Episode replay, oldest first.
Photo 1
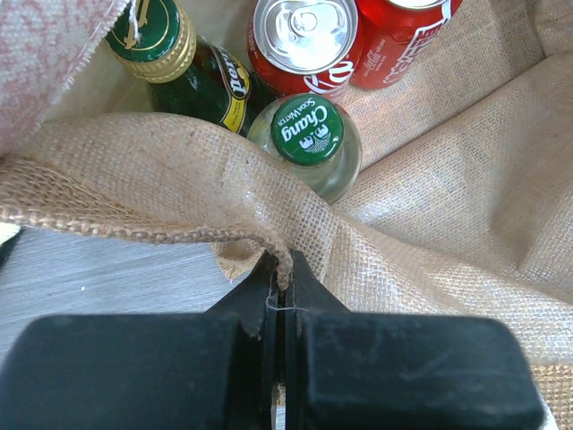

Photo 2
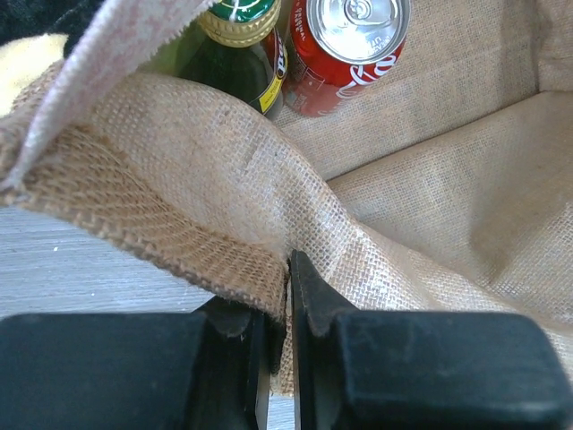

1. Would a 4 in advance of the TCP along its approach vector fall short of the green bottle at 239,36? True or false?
False.
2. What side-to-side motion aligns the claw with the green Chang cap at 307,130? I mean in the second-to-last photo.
Looks like 0.4 in right.
